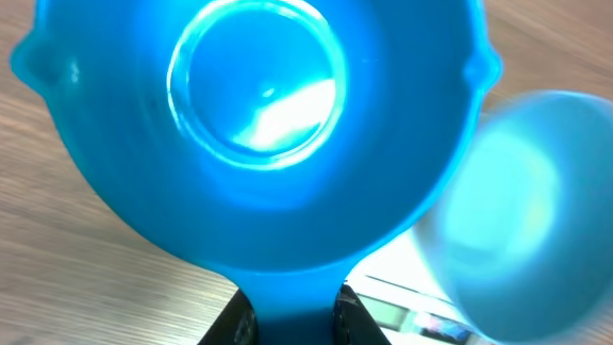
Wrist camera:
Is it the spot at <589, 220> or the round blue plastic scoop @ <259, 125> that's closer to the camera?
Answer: It's the round blue plastic scoop @ <259, 125>.
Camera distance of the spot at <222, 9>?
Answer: Roughly 10.2 cm from the viewpoint.
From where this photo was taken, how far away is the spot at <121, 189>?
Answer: 6.7 cm from the camera.
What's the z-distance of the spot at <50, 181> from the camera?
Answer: Close to 24.7 cm.
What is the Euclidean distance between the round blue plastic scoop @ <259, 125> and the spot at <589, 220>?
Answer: Roughly 28.4 cm in a straight line.
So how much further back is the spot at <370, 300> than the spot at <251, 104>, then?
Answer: Looks like 18.8 cm.
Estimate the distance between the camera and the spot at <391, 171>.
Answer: I'd say 9.3 cm.
